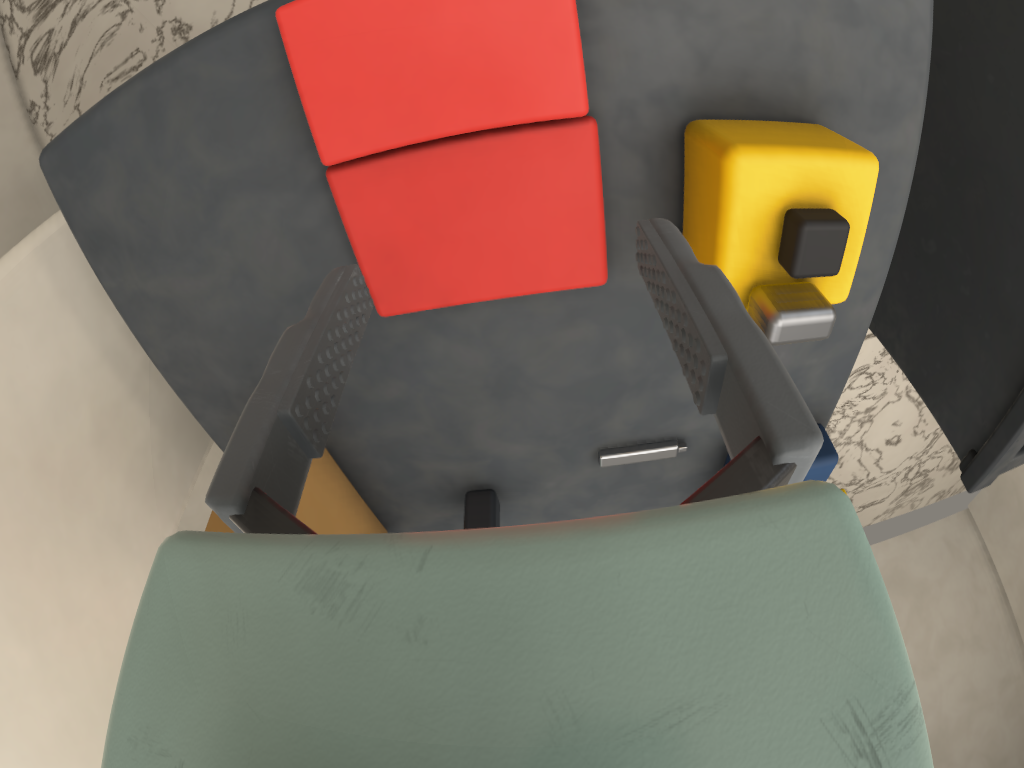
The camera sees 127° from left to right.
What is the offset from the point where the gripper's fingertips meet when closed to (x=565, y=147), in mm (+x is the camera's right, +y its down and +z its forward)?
(30, -79, 72)

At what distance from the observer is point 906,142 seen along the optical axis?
187 mm

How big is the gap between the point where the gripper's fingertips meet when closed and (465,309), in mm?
156

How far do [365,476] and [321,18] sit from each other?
0.36 metres

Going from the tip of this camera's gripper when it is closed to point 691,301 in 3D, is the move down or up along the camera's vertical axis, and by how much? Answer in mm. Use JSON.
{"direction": "down", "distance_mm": 18}

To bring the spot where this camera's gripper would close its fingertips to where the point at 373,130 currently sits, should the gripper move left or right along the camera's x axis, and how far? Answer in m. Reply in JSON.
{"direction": "left", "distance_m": 0.059}

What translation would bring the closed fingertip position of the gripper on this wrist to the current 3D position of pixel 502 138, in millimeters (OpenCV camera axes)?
(0, -81, 69)

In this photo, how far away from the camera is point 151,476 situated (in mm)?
385

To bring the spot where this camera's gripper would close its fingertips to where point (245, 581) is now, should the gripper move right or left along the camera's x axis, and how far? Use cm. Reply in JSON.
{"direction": "left", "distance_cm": 2.5}

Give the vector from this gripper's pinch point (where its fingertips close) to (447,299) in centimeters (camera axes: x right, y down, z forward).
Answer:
(-3.3, -1.4, 13.4)

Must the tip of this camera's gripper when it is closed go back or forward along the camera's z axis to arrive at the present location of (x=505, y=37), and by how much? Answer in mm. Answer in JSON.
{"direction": "forward", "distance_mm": 27}

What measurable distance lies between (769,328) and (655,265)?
0.369 ft

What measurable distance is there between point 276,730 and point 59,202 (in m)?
0.38

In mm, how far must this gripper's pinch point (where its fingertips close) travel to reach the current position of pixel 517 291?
132

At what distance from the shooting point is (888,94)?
16.9cm

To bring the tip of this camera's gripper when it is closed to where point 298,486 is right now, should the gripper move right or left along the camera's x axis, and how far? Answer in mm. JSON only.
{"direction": "left", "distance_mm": 41}

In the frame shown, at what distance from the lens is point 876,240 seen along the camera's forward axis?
23.9 cm

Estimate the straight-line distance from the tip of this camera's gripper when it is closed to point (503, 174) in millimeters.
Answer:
106

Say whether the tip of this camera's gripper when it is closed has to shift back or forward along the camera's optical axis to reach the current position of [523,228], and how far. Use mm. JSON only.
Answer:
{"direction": "forward", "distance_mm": 103}

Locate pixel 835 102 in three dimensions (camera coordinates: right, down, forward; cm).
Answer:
(18.1, -15.8, 18.0)
